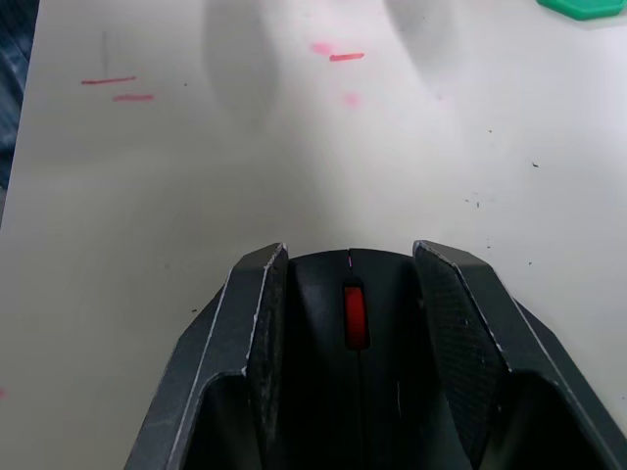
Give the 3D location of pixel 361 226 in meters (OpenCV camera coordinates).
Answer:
(0.016, -0.001, 0.130)

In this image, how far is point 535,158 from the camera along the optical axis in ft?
0.456

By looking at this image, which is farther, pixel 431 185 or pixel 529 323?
pixel 431 185

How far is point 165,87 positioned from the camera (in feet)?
0.507

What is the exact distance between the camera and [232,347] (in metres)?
0.061

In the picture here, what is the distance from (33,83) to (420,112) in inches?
6.28

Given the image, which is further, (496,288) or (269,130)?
(269,130)

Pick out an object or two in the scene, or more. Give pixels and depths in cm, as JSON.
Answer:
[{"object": "red wheel", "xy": [355, 312], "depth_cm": 9.2}]

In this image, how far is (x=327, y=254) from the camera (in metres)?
0.101

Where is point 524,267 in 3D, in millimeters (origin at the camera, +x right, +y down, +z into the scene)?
(68, 12, 124)

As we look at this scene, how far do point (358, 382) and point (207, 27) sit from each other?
0.156 meters

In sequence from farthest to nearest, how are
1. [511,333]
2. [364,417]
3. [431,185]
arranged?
1. [431,185]
2. [364,417]
3. [511,333]

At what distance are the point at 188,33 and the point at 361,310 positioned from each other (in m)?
0.142

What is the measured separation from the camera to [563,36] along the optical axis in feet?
0.528

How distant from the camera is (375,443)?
79 millimetres

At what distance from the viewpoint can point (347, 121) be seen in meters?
0.146

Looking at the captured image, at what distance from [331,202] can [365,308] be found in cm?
5.0

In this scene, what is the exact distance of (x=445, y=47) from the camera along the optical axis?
159 mm
